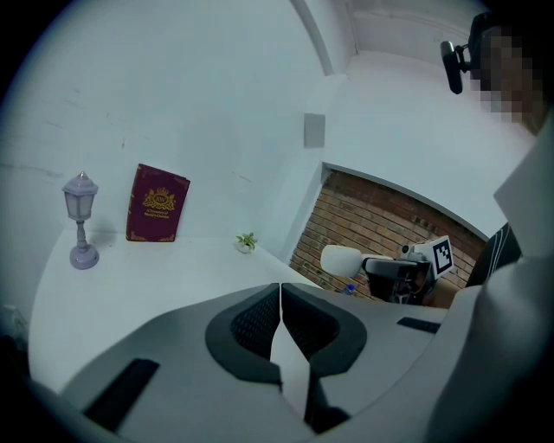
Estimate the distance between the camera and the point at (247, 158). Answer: 21.4 inches
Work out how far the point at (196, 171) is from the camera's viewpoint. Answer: 15.6 inches
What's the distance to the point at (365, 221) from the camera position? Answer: 31.3 inches
